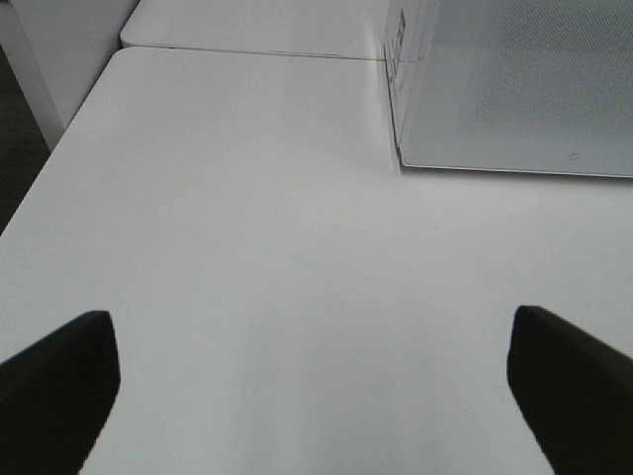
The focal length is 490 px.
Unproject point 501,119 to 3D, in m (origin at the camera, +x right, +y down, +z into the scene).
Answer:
(0.181, -0.093, 0.474)

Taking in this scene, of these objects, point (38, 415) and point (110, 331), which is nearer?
point (38, 415)

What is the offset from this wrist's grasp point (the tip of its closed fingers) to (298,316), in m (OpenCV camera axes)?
(-0.014, 0.052, 0.287)

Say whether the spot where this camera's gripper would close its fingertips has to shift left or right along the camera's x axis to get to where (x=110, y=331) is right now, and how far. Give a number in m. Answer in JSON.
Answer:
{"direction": "left", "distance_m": 0.048}

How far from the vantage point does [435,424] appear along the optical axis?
352 mm

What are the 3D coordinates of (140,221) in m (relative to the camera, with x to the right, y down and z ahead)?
(-0.169, 0.005, 0.476)

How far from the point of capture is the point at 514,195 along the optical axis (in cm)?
50.7

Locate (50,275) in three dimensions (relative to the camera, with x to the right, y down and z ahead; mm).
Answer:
(-230, 52, 430)

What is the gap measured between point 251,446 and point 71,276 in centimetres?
21.9

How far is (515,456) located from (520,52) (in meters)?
0.32

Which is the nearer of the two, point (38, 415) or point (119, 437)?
point (38, 415)

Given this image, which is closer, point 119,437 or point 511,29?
point 119,437

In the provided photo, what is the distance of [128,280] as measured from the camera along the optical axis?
42.8 centimetres

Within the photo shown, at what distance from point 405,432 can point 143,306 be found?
0.23 metres

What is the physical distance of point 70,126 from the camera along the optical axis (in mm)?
573

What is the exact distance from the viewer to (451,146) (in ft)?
1.64

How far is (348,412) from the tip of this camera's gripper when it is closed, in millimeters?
261

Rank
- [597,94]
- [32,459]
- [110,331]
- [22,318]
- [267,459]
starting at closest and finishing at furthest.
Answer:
1. [32,459]
2. [110,331]
3. [267,459]
4. [22,318]
5. [597,94]

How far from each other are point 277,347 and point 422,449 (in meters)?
0.13

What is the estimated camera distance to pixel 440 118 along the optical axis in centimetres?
46.9

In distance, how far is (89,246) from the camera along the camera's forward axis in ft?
1.48

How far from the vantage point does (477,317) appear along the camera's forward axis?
0.41 meters

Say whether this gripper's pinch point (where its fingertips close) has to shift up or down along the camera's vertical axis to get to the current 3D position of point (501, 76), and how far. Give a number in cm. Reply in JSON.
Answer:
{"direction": "up", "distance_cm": 15.7}

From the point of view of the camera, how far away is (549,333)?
104 mm

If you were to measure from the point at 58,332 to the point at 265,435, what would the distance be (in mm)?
272

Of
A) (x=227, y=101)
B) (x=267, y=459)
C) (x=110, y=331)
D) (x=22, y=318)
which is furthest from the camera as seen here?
(x=227, y=101)

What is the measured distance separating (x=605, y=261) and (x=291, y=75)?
427 mm
